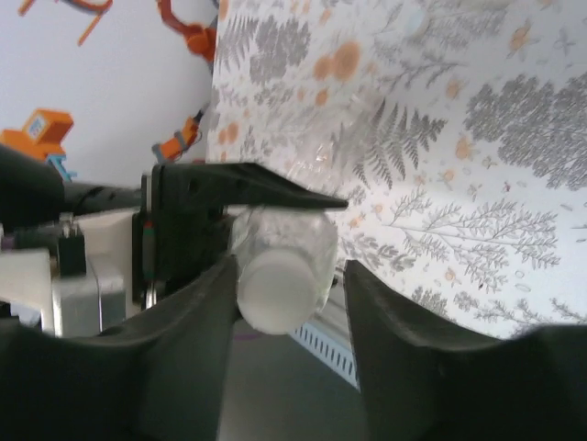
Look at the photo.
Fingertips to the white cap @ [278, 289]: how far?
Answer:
0.012 metres.
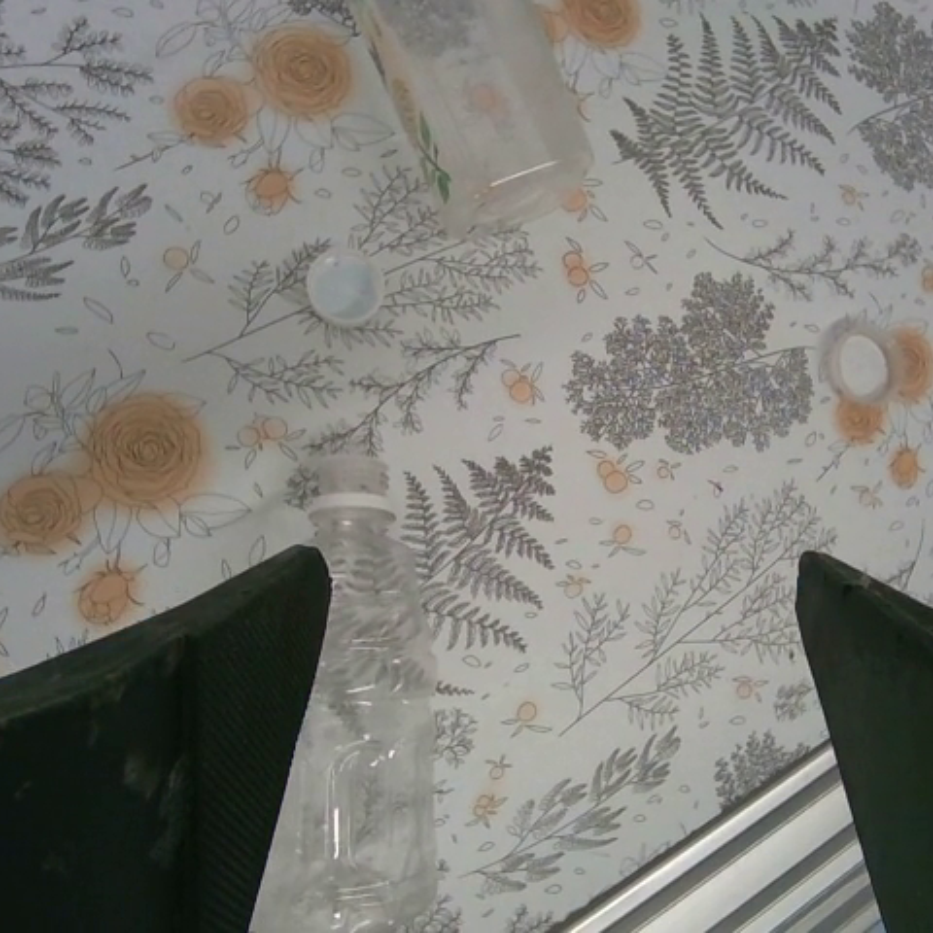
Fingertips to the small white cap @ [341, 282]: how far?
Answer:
0.206 metres.
